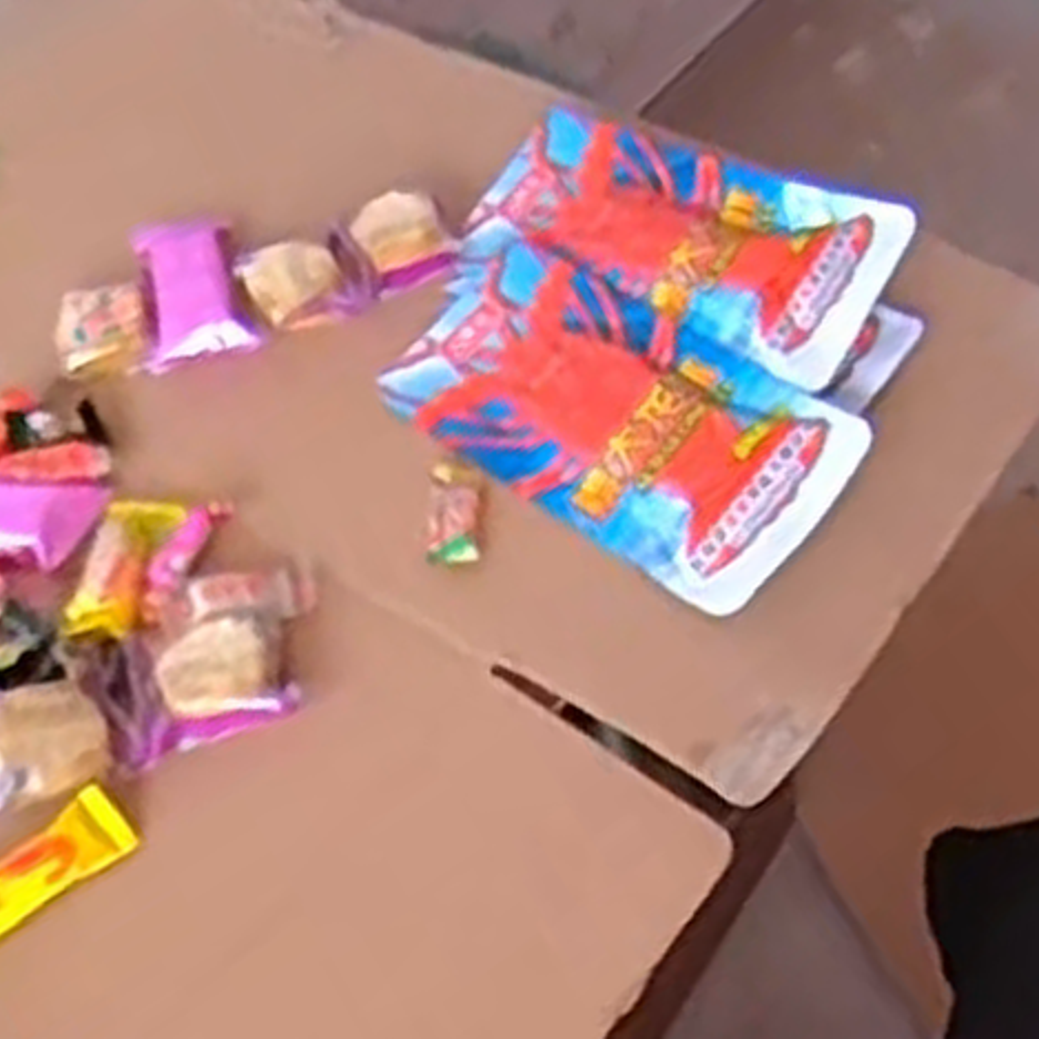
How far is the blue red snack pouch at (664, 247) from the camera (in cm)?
74.3
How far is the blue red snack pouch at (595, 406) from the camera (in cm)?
69.3
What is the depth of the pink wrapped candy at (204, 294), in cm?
75.8
